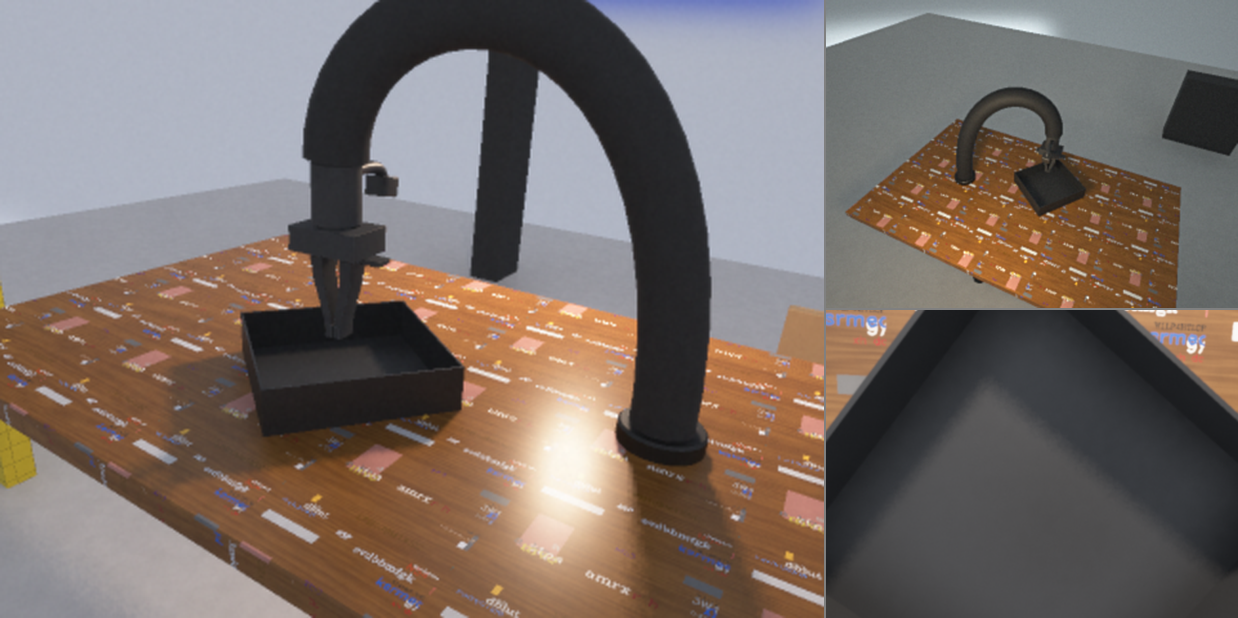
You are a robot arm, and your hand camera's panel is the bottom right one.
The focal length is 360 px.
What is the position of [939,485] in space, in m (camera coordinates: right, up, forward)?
(-0.052, -0.013, 0.210)

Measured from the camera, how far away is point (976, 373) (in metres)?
0.20

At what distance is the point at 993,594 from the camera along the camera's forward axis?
21.5cm

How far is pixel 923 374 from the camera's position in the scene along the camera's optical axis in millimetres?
197

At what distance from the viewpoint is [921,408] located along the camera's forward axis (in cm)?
20.6

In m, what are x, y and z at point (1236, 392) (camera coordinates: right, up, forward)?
(0.118, 0.041, 0.200)

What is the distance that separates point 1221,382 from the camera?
20.0cm

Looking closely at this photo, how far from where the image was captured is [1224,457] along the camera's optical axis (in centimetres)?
20.1

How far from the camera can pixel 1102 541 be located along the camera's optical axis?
209 mm

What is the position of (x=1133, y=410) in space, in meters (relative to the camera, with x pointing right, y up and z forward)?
(0.058, 0.030, 0.201)

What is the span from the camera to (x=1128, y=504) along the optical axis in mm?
206

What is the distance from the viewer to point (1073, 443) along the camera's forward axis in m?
0.20
